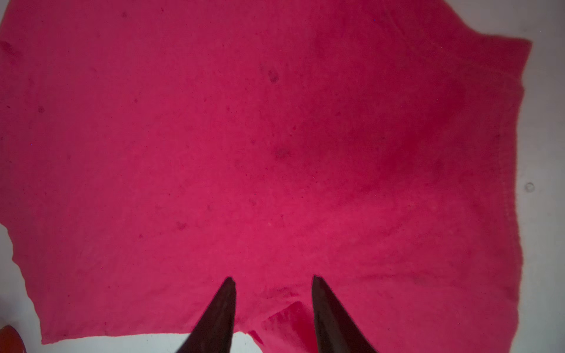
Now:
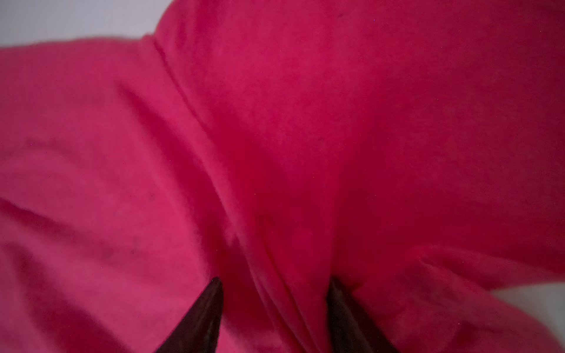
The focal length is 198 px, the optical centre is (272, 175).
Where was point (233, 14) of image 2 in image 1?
out of view
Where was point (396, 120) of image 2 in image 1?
out of view
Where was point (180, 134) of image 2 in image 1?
out of view
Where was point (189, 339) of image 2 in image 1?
on the gripper
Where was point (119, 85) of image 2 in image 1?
out of view
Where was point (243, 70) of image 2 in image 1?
out of view
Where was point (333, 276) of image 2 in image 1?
moved
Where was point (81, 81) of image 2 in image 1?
out of view
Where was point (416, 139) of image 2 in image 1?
out of view
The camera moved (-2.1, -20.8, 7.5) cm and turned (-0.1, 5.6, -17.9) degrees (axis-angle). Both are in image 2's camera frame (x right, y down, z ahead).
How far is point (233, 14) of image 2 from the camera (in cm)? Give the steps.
In image 1: out of view, so can't triangulate
Estimated depth ≈ 9.8 cm
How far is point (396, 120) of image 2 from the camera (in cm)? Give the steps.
In image 1: out of view, so can't triangulate
Estimated depth ≈ 8.8 cm
